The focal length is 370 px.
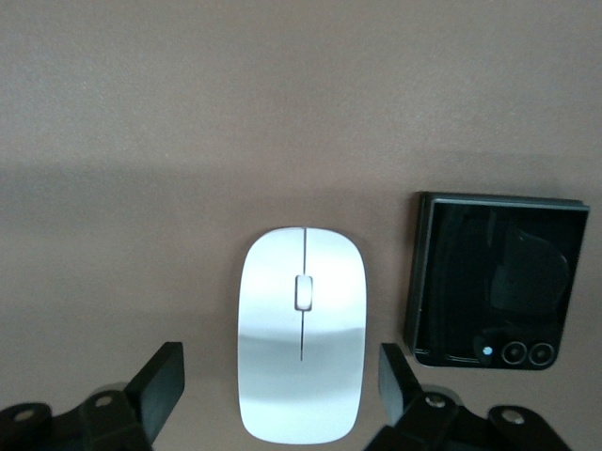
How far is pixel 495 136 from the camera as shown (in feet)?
0.55

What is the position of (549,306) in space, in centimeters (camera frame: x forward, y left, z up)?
(16.9, -11.5, -3.6)

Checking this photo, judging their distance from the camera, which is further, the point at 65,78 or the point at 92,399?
the point at 65,78

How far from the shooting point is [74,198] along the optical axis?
17.0 centimetres

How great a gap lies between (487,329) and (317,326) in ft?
0.27

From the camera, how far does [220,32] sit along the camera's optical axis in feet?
0.52

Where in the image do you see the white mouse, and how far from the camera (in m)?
[302, 347], 0.159 m

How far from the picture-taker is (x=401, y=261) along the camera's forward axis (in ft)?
0.58

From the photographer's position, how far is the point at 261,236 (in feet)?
0.54

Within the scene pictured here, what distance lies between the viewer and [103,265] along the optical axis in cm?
17.6

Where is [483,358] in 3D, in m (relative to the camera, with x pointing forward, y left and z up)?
(0.173, -0.086, -0.062)

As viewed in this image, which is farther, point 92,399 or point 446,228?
point 446,228

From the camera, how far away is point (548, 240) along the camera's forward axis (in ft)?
0.54

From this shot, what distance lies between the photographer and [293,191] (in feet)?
0.56

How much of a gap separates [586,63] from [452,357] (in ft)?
0.48

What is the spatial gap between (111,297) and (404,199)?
151 millimetres

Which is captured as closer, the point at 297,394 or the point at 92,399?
the point at 92,399

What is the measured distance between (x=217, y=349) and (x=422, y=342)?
0.10 metres
